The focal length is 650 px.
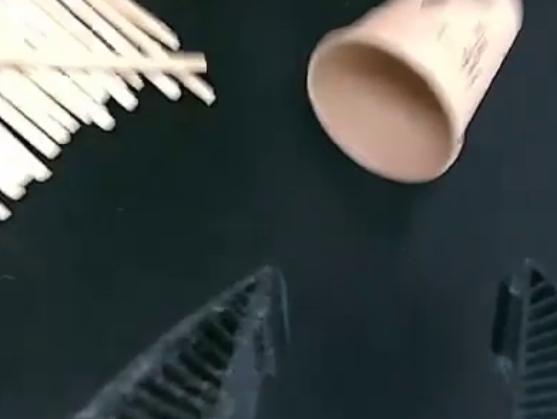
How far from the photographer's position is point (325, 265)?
0.30m

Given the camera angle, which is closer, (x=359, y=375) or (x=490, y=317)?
(x=359, y=375)

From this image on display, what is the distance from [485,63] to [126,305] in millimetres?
177

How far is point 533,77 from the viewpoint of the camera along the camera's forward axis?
36.9 centimetres

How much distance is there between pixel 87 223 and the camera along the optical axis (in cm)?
25.6

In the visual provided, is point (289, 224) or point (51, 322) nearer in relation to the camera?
point (51, 322)

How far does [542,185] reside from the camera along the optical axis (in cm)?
37.1

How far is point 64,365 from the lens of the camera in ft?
0.83

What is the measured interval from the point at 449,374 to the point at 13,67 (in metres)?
0.25

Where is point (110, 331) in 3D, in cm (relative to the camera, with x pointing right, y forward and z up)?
(-6.5, 25.9, -4.7)

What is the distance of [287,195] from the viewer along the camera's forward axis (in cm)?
29.5

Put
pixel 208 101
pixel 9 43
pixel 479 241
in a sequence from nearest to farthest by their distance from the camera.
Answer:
1. pixel 9 43
2. pixel 208 101
3. pixel 479 241

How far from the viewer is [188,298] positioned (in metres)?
0.27

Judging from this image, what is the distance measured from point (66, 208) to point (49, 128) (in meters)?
0.03

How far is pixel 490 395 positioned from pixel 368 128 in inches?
6.63

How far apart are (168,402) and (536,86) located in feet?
1.10

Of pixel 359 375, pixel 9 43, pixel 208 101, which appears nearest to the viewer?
pixel 9 43

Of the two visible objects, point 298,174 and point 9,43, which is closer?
point 9,43

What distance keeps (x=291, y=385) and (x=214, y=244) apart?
2.93 inches

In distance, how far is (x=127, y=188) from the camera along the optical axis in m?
0.26

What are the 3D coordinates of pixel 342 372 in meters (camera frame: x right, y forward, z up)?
(0.031, 0.307, -0.078)

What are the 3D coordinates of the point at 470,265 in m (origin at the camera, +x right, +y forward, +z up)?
(0.104, 0.345, -0.031)

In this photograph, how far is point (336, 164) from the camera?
12.09 inches
